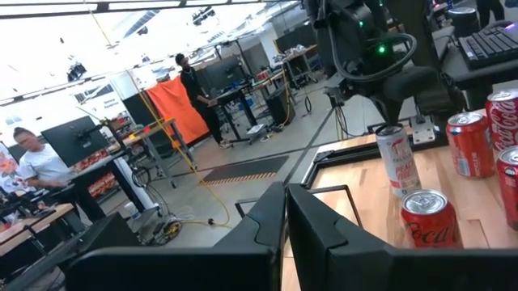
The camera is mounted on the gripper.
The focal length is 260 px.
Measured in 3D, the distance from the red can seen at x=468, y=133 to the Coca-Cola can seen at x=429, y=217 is 260 millimetres.
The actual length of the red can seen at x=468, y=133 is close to 130 millimetres.
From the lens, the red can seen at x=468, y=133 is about 487 millimetres away.
